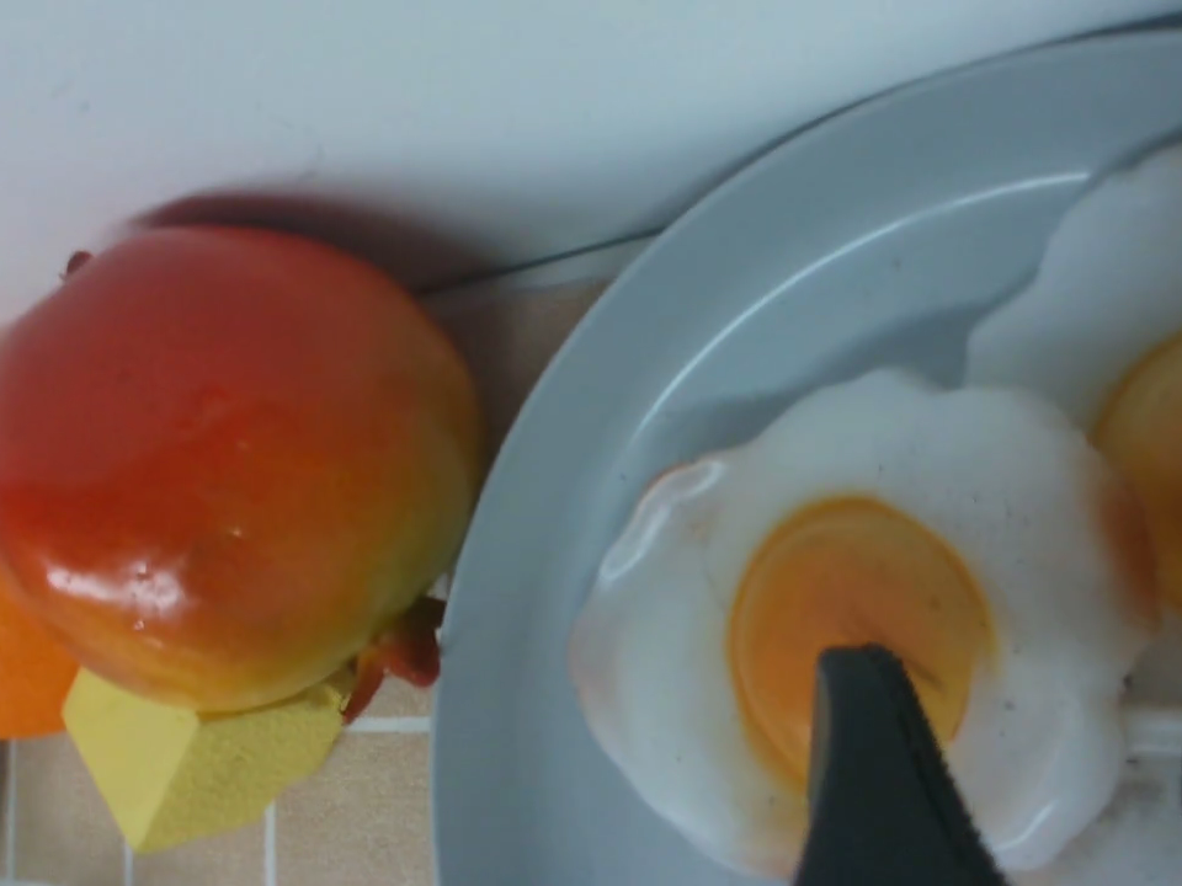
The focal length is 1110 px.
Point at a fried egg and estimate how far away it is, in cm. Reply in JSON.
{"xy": [915, 524], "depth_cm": 14.8}
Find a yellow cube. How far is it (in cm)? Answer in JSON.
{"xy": [192, 770], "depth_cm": 20.2}
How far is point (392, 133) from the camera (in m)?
0.16
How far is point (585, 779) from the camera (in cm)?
18.7
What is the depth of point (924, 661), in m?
0.14
